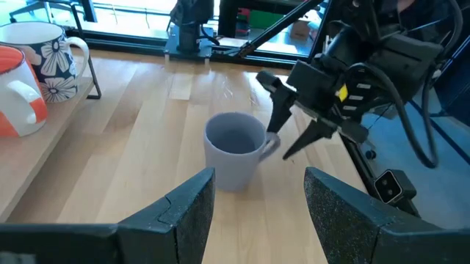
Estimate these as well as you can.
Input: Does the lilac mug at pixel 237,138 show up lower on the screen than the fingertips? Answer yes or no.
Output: No.
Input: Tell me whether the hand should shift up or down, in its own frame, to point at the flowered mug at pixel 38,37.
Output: Up.
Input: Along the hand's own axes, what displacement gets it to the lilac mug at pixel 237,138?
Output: Left 1.0 centimetres, down 7.6 centimetres, forward 25.0 centimetres.
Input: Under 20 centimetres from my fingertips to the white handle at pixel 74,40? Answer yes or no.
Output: No.
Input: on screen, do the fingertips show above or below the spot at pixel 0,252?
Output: Above.
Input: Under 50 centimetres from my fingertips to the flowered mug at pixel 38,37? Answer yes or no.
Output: Yes.
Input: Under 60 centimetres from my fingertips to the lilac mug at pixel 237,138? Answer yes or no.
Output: Yes.
